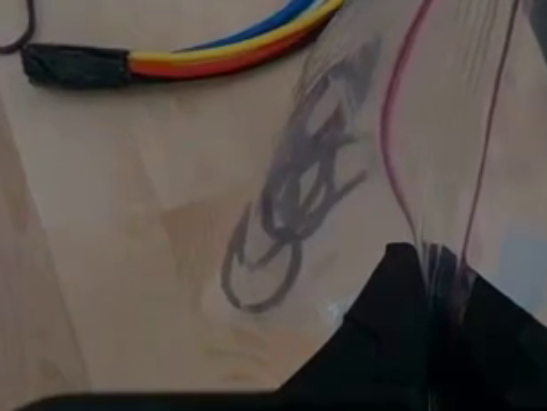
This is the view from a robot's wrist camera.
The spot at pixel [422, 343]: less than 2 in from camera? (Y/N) N
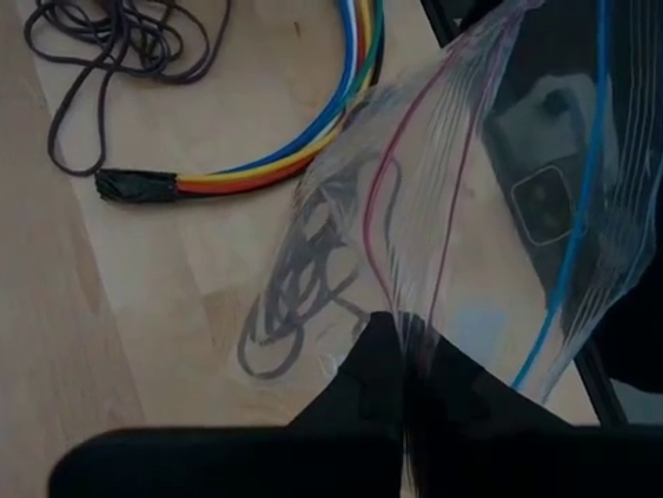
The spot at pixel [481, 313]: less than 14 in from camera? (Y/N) Y
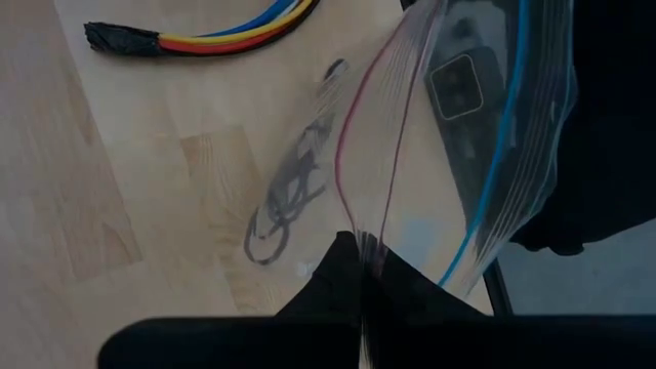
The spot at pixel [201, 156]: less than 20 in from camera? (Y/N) Y
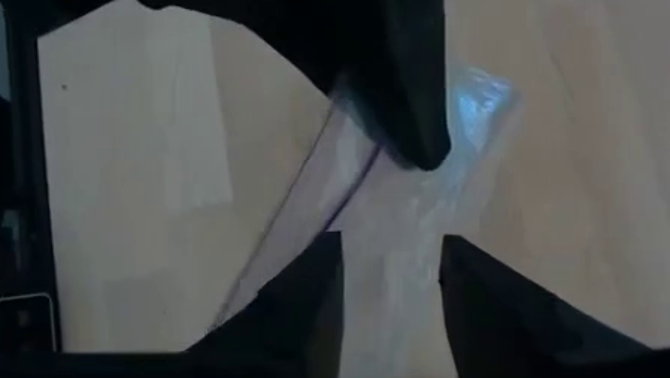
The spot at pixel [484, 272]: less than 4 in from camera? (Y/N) Y
